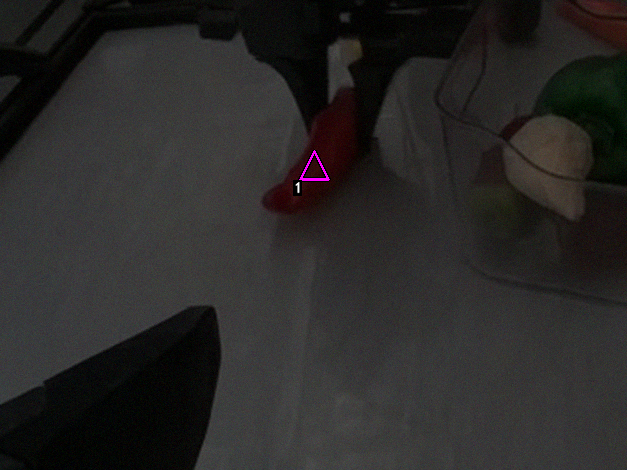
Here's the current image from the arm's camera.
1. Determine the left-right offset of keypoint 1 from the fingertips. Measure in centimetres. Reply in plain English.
For the fingers to line up with keypoint 1, the hand should shift 4.7 centimeters to the left.
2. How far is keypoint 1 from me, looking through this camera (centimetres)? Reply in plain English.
The distance from the camera to keypoint 1 is 39.5 centimeters.
